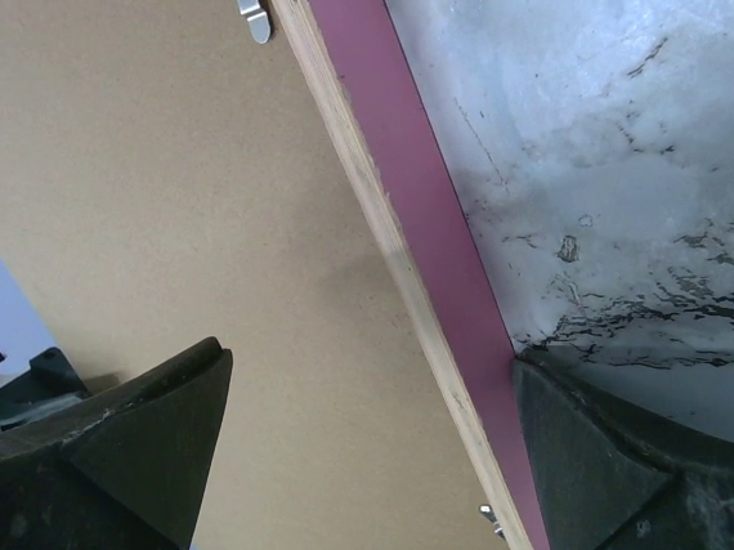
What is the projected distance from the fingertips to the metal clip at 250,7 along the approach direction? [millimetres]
about 72 mm
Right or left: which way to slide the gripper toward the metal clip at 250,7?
left
